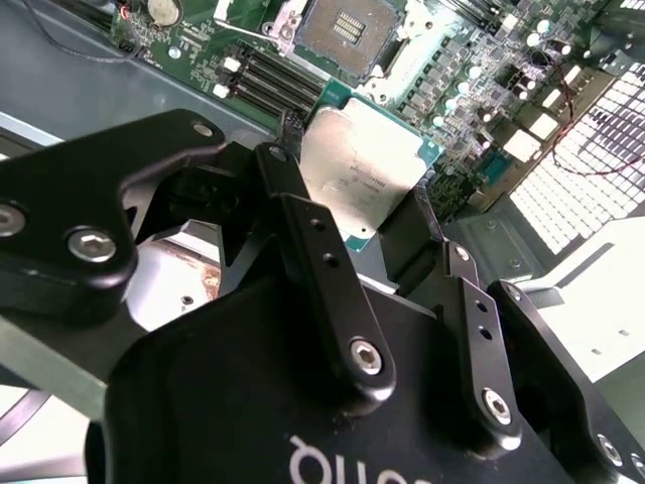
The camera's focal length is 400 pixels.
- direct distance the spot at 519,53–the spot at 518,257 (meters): 0.146
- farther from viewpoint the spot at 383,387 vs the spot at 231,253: spot at 231,253
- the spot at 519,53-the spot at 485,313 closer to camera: spot at 485,313
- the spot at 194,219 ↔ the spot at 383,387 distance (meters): 0.067
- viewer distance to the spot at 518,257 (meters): 0.252
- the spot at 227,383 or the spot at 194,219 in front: spot at 227,383
